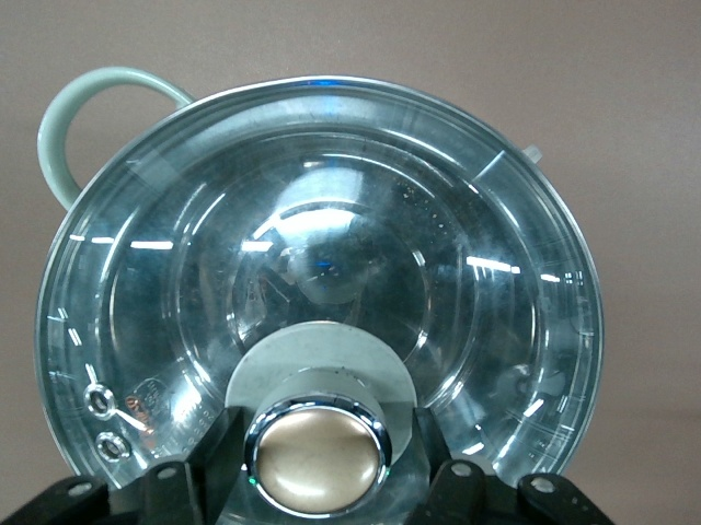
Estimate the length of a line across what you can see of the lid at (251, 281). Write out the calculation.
True size ≈ 22.7 cm
Edge pixels: (42, 283), (595, 280)
Size in pixels = √((595 − 42)² + (283 − 280)²) = 553 px
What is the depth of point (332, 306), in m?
0.27
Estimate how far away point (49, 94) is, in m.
0.28
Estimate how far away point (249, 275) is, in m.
0.24
